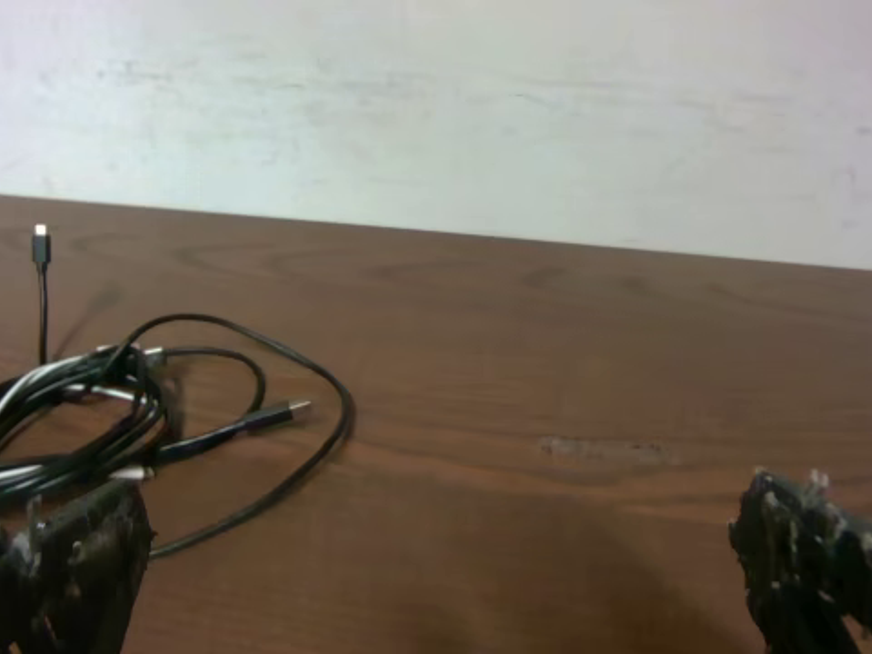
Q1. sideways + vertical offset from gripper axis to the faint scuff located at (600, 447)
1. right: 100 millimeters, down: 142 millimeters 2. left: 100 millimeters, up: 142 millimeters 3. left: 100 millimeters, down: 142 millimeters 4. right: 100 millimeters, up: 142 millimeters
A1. 1

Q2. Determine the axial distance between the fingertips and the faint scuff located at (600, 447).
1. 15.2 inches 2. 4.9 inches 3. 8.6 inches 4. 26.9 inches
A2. 3

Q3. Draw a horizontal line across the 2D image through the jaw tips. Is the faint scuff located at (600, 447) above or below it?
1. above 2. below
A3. 1

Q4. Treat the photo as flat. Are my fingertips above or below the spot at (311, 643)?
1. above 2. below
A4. 1

